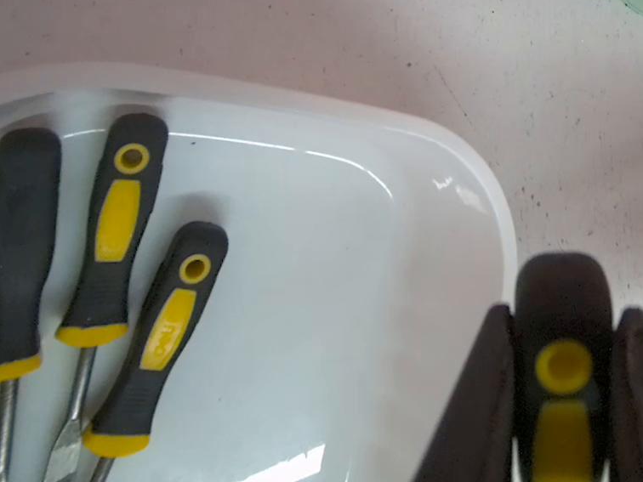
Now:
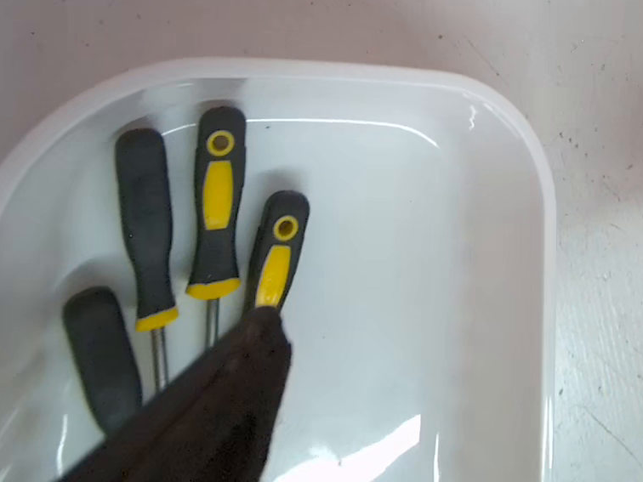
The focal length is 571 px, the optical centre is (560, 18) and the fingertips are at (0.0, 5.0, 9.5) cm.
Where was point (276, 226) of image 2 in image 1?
[183, 266]
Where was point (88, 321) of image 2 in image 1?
out of view
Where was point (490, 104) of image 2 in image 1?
[459, 159]
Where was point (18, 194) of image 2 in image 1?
out of view
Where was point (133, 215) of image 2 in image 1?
[4, 236]
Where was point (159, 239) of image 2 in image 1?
[32, 267]
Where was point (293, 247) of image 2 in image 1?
[199, 293]
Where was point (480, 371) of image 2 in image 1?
[396, 455]
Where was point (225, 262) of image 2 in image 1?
[113, 302]
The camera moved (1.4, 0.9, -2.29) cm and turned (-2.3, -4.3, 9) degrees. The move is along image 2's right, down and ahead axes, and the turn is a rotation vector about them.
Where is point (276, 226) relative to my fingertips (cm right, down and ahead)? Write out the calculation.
In image 1: (183, 266)
Lens distortion: small
With the camera's turn undone = (183, 266) rotated by (2.3, 4.3, -9) degrees = (286, 279)
Disparity in y = 279 - 226 = 53 px
Pixels from centre = 279 - 18 = 261 px
Depth = (focal length * move down - pixels from centre * move ahead) / disparity = (571 * 0.9 - 261 * (-2.29)) / 53 = (513.9 - (-597.69)) / 53 = 1111.59 / 53 = 21.0 cm
Right of the camera: about -10.4 cm
Down from the camera: about 7.2 cm
From the fingertips = (right, down, depth) - fingertips = (-10.4, 7.2, 21.0) - (0.0, 5.0, 9.5) = (-10.4, 2.2, 11.5) cm
Between the fingers? no
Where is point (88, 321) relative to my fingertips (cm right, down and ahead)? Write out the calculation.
In image 1: out of view, so can't triangulate
Depth: about 18.1 cm
Right of the camera: about -15.0 cm
Down from the camera: about 9.0 cm
From the fingertips = (right, down, depth) - fingertips = (-15.0, 9.0, 18.1) - (0.0, 5.0, 9.5) = (-15.0, 4.0, 8.6) cm
Between the fingers? no
